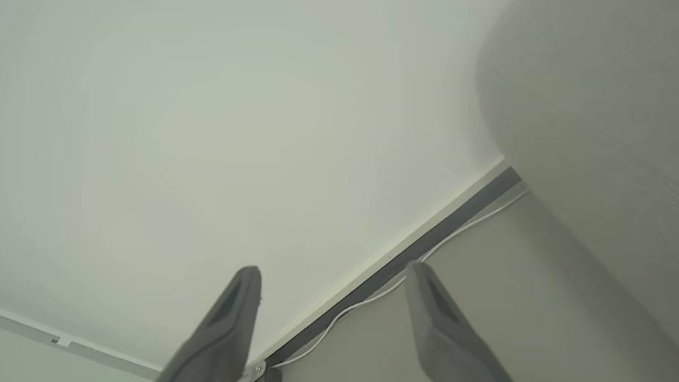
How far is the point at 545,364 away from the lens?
489 mm

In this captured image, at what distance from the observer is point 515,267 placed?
0.622 meters

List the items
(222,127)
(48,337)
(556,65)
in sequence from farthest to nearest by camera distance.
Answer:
(48,337) → (222,127) → (556,65)

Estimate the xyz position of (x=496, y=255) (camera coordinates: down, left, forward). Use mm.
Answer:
(119, -289, 667)

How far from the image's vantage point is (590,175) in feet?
0.867

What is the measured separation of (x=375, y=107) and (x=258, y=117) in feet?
0.632

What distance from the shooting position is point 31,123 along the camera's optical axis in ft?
1.833

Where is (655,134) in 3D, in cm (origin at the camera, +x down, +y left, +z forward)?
(-3.3, -18.1, 21.3)

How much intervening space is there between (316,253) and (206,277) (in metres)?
0.251

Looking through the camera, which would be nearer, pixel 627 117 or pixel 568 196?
pixel 627 117

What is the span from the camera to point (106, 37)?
20.42 inches

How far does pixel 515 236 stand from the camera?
0.661 metres

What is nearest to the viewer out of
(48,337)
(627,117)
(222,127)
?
(627,117)

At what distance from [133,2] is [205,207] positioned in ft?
1.094

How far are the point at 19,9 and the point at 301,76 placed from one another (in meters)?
0.384

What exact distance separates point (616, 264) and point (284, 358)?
2.741ft

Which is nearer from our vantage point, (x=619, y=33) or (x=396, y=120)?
(x=619, y=33)

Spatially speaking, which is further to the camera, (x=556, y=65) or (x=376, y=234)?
(x=376, y=234)

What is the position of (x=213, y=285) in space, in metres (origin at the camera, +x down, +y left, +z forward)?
(0.212, 0.286, 0.788)

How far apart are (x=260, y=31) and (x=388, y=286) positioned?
1.874 ft

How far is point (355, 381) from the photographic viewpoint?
0.721 meters

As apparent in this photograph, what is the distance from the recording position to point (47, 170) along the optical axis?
1.968 feet

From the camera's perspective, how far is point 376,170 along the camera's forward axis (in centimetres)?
68.9
